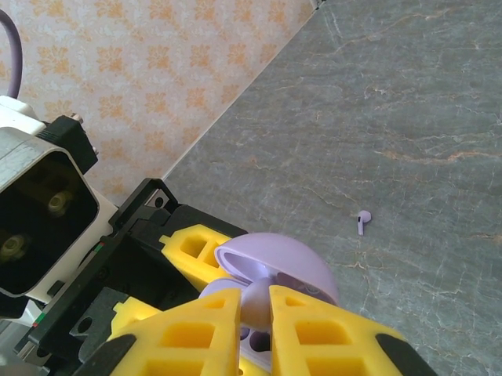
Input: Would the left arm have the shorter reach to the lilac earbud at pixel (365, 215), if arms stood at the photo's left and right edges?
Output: no
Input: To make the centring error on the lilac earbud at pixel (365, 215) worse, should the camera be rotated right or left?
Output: left
